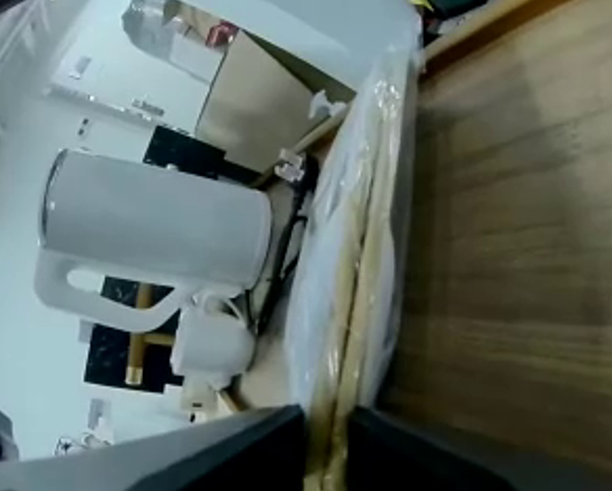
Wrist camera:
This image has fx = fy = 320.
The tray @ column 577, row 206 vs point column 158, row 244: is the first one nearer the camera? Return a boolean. True
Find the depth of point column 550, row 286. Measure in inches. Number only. 3.8
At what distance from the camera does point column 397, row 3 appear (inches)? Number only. 24.4
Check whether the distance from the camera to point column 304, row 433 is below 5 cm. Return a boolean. False
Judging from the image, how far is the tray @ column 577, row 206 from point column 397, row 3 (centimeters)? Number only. 77.0
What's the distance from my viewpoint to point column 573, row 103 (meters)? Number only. 0.097
